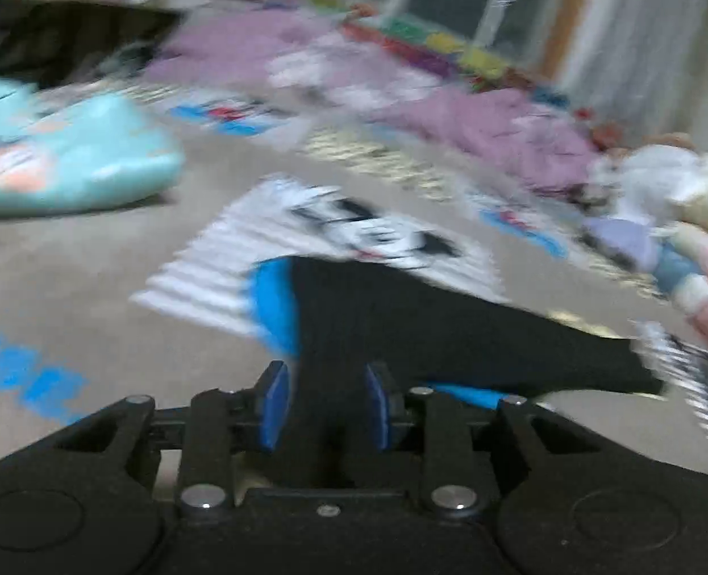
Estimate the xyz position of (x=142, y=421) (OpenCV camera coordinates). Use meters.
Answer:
(-0.046, 0.030, 0.081)

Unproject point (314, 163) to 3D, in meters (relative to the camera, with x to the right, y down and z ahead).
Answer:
(-0.059, -0.188, 0.623)

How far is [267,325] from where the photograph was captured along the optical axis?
26.2 centimetres

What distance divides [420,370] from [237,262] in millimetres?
156

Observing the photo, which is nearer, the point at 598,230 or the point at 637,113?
the point at 598,230

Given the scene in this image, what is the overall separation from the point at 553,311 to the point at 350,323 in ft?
1.010

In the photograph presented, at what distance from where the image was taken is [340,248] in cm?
40.0

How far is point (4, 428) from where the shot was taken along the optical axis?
0.421 ft

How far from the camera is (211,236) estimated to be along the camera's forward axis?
0.331 metres

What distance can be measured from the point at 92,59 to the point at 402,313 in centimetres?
166.0

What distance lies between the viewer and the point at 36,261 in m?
0.219

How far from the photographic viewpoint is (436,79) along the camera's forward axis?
152.1cm

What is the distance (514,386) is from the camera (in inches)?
11.27

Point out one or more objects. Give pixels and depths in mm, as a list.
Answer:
- black garment (440, 329): 310 mm
- beige carpet (43, 278): 211 mm
- low dark table (60, 33): 1337 mm
- pink blanket (497, 124): 1414 mm
- teal cushion (66, 158): 271 mm

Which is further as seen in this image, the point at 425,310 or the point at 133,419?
the point at 425,310

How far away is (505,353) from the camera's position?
1.031ft

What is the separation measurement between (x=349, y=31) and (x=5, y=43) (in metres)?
1.249

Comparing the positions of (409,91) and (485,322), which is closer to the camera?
(485,322)
